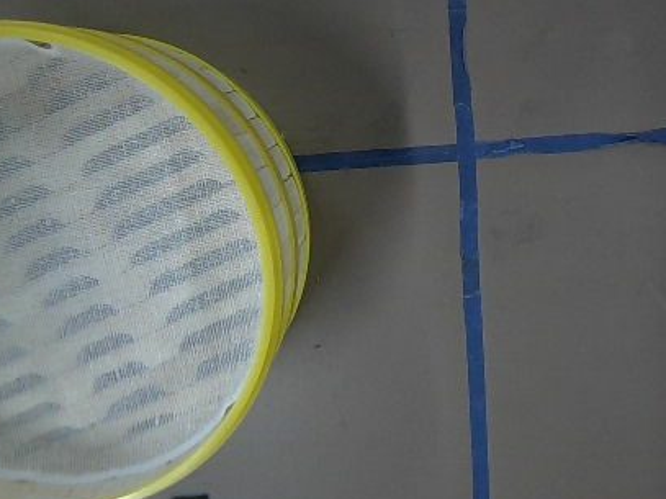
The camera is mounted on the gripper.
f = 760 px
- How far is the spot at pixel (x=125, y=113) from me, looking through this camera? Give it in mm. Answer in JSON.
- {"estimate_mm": 354}
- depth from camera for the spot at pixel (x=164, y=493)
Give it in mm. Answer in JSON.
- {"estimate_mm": 487}
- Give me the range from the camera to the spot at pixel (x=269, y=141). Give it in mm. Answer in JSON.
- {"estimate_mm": 400}
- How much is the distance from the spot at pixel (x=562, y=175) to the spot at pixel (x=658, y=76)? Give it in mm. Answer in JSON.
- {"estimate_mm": 74}
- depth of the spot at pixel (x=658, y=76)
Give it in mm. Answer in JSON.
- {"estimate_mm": 403}
